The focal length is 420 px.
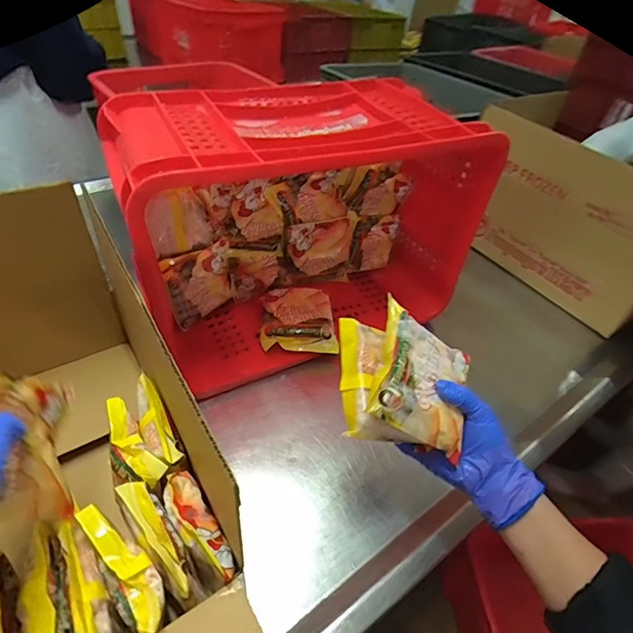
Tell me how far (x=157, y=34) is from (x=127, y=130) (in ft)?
4.97

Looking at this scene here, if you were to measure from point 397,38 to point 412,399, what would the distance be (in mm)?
1893

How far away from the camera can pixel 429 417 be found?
404mm

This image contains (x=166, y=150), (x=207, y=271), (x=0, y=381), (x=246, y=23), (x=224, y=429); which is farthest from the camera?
(x=246, y=23)

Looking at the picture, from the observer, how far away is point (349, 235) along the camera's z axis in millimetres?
787

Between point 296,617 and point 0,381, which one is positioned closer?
point 0,381

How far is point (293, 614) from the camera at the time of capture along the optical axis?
18.13 inches

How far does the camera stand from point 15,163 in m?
0.99

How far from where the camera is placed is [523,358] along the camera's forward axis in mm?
788

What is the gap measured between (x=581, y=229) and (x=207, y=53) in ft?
4.79

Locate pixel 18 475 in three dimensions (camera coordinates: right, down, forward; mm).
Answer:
(-240, 129, 338)

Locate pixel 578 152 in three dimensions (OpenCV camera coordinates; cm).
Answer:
(49.2, -30.7, 78.6)

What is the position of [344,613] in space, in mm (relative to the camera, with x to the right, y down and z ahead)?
(30, 321, 453)

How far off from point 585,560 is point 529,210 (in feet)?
2.42

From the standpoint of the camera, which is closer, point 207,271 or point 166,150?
point 166,150

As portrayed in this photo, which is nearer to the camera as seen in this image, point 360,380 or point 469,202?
point 360,380

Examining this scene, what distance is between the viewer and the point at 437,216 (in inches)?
29.04

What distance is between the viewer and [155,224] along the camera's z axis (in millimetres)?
637

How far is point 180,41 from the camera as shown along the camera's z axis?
162.7cm

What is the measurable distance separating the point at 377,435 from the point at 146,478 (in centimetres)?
24.8

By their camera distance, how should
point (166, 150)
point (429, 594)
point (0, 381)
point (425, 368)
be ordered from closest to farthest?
1. point (0, 381)
2. point (425, 368)
3. point (166, 150)
4. point (429, 594)

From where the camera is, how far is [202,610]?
356 millimetres

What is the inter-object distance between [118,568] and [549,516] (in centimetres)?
40.1
